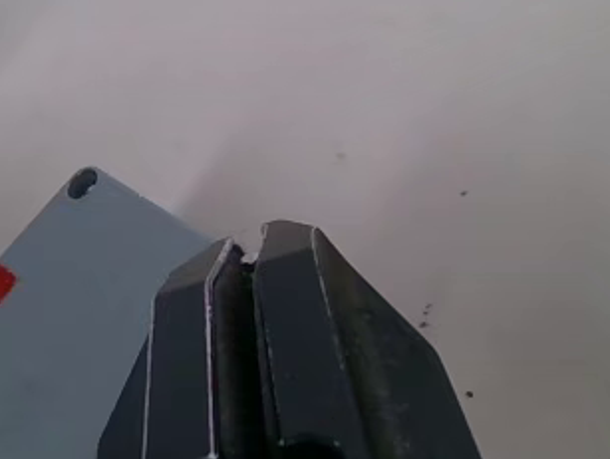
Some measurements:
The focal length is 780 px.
The depth at the spot at (428, 293) is 17.6 centimetres.
The photo places the spot at (259, 384) at a depth of 7.1 centimetres.
Between the spot at (259, 384) and the spot at (16, 336), the distance is 7.6 centimetres.
